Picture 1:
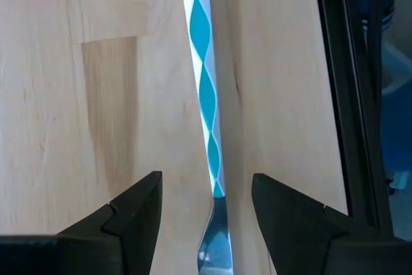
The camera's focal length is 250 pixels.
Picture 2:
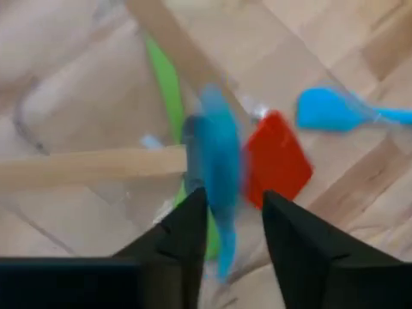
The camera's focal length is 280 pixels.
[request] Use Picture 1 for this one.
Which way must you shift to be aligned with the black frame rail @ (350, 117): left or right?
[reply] right
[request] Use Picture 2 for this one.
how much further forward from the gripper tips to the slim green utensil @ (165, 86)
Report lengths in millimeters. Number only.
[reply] 142
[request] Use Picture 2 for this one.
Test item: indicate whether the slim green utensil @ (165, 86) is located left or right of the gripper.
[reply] left
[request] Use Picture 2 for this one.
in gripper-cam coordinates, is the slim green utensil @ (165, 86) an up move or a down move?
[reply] up
